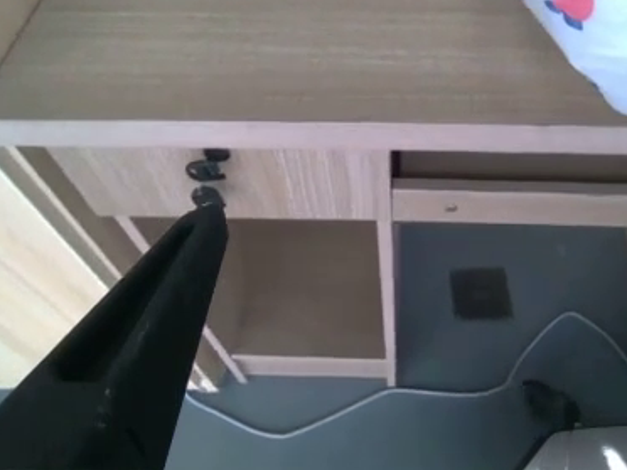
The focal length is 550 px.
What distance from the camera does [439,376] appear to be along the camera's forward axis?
3.314 feet

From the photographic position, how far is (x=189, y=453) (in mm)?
989

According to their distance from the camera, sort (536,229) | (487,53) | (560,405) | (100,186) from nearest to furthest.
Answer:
(487,53) < (100,186) < (560,405) < (536,229)

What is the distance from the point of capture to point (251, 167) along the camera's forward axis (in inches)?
19.52

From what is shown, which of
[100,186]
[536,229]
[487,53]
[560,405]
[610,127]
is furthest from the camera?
[536,229]

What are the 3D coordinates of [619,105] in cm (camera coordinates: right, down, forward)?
(21.2, -9.0, 36.0)

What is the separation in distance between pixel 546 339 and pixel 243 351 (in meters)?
0.57

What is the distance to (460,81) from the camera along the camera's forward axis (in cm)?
43.2

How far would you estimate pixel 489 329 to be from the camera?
1.05m

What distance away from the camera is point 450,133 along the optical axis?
41.1 centimetres

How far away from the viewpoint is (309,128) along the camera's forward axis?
16.75 inches

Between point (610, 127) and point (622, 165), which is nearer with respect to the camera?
point (610, 127)

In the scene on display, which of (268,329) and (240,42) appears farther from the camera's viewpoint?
(268,329)

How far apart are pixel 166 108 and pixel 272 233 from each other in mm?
657

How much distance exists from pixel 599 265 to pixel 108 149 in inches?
38.93

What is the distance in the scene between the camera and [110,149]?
493mm

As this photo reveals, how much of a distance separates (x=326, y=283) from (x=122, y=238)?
43.5 cm

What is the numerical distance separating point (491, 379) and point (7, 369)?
2.872 ft

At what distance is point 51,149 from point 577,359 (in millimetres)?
929

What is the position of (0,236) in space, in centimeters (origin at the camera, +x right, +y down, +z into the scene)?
(-32.2, 0.2, 62.3)

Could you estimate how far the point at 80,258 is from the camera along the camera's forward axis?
0.65 m

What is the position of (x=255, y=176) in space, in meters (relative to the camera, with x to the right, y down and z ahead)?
(-0.050, -0.052, 0.507)

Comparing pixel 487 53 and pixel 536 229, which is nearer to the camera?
pixel 487 53
